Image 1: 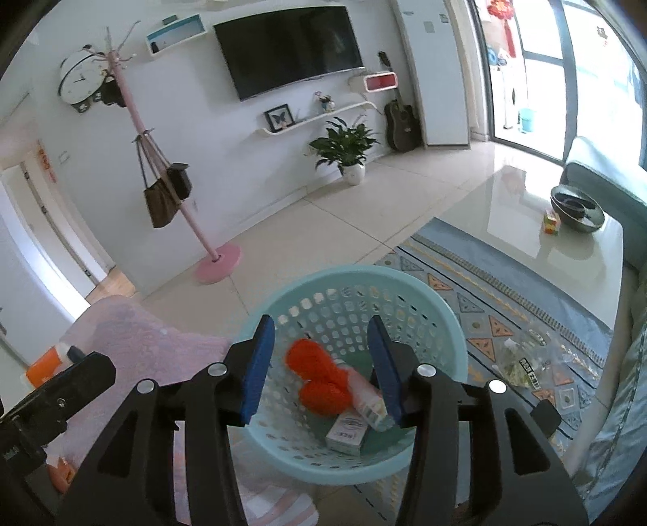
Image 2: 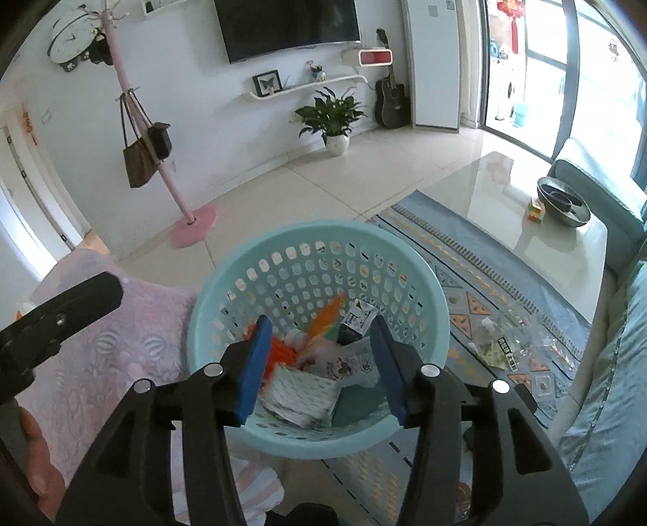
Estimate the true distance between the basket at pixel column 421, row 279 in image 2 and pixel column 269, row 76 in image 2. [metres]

1.76m

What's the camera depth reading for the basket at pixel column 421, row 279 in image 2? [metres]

0.24m

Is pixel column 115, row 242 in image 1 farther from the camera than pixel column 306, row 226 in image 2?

yes

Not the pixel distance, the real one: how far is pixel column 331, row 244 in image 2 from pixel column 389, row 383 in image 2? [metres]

0.25m

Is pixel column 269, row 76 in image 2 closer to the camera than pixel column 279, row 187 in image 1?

yes

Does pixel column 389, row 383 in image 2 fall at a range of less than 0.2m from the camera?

yes

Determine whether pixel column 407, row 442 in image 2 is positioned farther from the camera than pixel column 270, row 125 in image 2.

no

